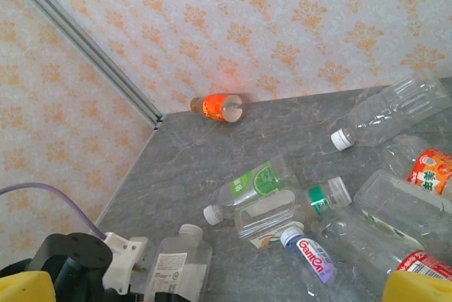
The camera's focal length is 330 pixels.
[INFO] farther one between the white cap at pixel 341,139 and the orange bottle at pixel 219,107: The orange bottle
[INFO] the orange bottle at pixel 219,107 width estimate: 6 cm
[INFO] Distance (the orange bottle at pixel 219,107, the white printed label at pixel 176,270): 35 cm
